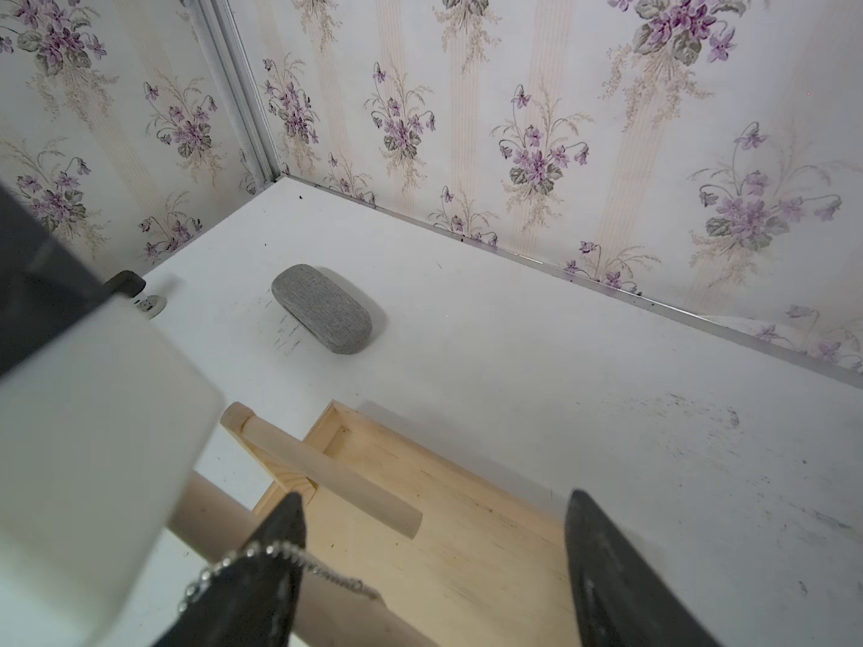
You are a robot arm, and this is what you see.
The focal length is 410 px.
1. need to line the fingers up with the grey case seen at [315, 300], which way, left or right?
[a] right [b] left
b
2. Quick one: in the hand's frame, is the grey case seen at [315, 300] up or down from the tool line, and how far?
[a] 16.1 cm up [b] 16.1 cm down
b
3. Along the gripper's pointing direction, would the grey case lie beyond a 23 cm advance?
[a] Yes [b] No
a
